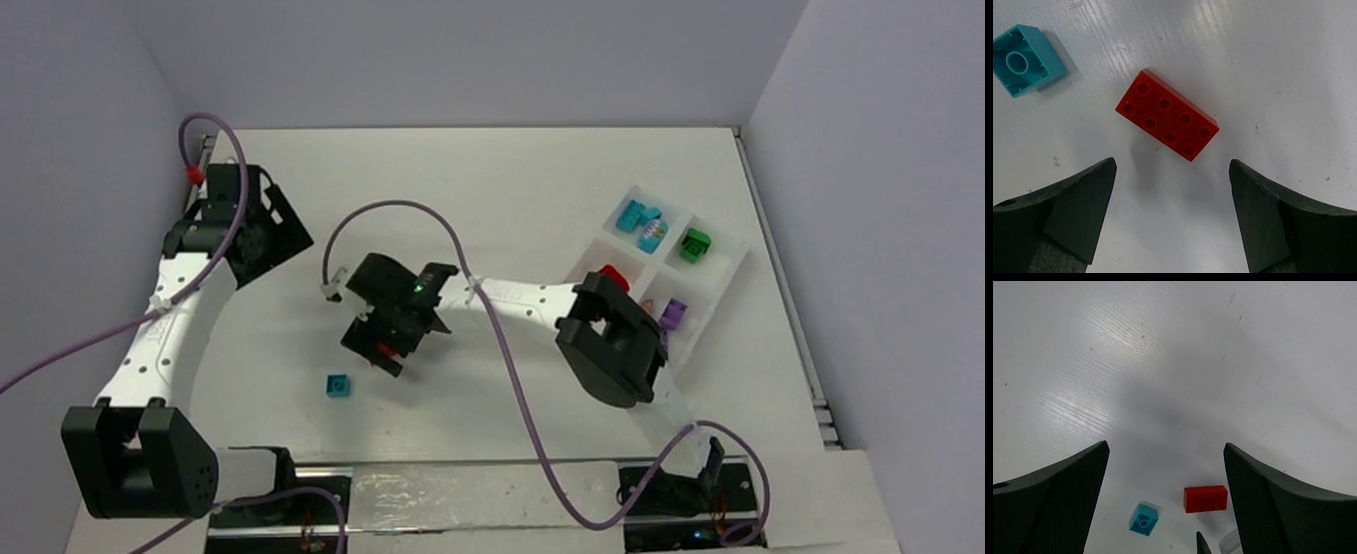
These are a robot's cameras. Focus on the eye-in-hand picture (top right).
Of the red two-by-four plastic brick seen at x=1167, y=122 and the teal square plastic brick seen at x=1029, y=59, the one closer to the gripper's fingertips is the red two-by-four plastic brick.
